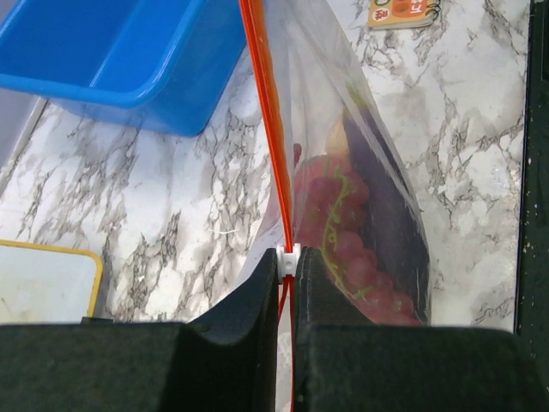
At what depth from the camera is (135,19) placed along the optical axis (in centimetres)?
64.5

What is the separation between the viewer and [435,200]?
1.192 ft

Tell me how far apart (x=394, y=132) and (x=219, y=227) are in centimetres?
22.8

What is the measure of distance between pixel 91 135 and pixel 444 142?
1.631 ft

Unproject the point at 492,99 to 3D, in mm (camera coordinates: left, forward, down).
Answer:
(-236, 379, -116)

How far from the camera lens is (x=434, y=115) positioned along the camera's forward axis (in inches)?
15.62

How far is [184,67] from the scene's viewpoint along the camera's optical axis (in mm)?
427

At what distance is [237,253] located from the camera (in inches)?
16.61

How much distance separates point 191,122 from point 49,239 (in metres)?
0.257

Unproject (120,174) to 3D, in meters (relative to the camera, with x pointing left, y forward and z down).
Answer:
(0.209, 0.531, -0.043)

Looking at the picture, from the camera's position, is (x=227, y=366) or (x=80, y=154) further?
(x=80, y=154)

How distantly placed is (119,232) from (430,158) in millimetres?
387

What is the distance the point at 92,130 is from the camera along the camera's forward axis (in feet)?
1.923

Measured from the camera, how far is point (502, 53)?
0.395 m

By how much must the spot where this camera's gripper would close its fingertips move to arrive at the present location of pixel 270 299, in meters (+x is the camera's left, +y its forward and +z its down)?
(0.008, -0.057, 0.003)

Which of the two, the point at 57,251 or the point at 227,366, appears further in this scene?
the point at 57,251

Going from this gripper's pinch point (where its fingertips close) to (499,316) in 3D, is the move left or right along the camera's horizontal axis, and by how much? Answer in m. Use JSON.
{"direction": "right", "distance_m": 0.190}

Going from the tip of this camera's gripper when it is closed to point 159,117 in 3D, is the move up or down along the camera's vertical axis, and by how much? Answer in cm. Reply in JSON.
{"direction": "up", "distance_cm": 12.5}

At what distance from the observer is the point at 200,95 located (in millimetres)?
473

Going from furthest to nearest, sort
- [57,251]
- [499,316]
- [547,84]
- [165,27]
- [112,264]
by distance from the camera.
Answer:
[165,27] → [112,264] → [57,251] → [547,84] → [499,316]

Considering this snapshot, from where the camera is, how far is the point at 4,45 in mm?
520

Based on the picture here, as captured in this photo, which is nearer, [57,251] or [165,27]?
[57,251]

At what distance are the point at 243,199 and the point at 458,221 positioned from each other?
9.37 inches

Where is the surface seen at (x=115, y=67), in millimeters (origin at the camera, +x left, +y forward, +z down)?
(250, 616, -220)

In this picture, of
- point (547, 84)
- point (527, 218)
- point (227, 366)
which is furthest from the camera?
point (547, 84)

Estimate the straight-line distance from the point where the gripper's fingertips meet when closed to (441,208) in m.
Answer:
0.264

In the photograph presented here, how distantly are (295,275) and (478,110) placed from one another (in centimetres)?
36.5
